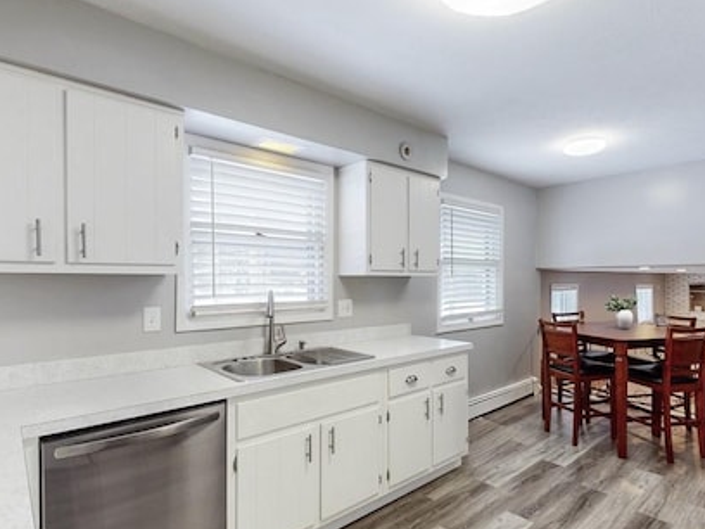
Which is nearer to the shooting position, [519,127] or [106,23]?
[106,23]

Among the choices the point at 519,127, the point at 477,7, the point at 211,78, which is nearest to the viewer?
the point at 477,7

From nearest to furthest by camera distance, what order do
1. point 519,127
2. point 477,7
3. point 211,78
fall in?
point 477,7, point 211,78, point 519,127

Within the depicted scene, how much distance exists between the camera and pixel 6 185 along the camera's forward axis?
5.57ft

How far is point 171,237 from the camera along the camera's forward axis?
81.4 inches

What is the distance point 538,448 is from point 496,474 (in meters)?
0.60

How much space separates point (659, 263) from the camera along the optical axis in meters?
3.92

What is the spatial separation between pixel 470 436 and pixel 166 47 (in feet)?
10.9

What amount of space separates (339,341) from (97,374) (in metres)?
1.40

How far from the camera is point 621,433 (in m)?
3.03

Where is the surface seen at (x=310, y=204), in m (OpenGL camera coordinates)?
(-0.26, 0.39, -2.93)

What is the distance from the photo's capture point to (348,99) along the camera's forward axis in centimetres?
266

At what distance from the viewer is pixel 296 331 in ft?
9.17

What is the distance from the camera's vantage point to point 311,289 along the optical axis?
9.59ft

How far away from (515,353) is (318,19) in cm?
380

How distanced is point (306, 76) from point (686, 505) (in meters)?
3.25

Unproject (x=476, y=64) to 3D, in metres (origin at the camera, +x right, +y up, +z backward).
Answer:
(0.64, 1.01, -2.22)

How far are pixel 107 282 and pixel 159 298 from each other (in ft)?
0.79

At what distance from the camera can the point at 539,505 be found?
246 centimetres

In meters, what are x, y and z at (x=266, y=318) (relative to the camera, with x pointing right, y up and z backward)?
(-0.49, -0.33, -2.63)

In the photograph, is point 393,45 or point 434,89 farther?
point 434,89

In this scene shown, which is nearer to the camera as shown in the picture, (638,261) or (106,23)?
(106,23)

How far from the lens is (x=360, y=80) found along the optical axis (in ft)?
7.96
